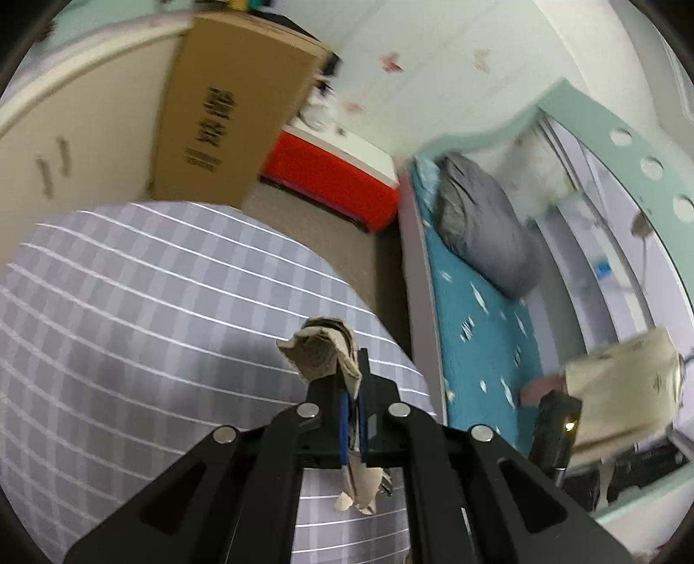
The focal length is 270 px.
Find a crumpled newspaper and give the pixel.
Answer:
[325,356]

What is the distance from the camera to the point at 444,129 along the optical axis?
4.327 feet

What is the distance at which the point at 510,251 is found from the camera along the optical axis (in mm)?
1225

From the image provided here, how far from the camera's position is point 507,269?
128.3 cm

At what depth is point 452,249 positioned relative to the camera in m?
1.232

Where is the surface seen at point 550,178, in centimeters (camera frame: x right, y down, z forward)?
(150.2, -83.8, 144.1)

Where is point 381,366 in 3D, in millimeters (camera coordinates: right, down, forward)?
(41, 97, 329)

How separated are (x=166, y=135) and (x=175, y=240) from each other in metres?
0.817

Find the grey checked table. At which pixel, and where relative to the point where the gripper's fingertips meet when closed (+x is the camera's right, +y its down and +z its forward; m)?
(130, 326), offset (-0.201, -0.002, 0.052)

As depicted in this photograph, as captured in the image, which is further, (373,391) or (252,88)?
(252,88)

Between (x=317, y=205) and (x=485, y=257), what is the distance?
973mm

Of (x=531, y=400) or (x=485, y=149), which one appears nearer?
(x=531, y=400)

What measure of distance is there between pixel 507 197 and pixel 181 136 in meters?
1.892

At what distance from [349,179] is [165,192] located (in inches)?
35.20

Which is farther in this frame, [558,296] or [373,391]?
[558,296]

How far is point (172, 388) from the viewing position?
0.611 ft

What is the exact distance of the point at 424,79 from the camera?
106.5 centimetres

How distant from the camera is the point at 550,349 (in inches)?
57.28

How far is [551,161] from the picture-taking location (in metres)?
1.325
